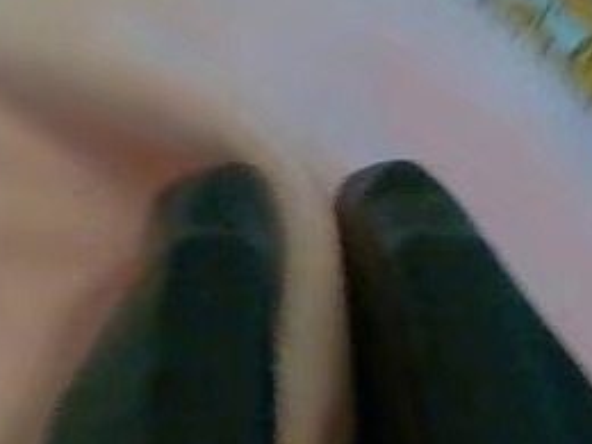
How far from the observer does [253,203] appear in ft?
0.28

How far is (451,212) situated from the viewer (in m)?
0.08

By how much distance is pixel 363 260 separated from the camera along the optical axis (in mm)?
82

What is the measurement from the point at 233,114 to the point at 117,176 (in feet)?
0.06

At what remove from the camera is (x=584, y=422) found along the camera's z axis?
0.07 m

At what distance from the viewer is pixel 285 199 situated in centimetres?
9.0

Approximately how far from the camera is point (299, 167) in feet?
0.32

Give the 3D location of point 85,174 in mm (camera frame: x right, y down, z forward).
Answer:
(-28, -6, 120)

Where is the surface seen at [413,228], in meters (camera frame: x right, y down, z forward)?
(0.010, 0.000, 0.081)

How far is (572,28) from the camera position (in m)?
1.00

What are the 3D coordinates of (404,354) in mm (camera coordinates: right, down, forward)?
(8, 9, 69)

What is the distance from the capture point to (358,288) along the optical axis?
8.0 cm

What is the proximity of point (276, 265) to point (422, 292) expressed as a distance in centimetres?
1.3

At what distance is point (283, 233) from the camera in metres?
0.09
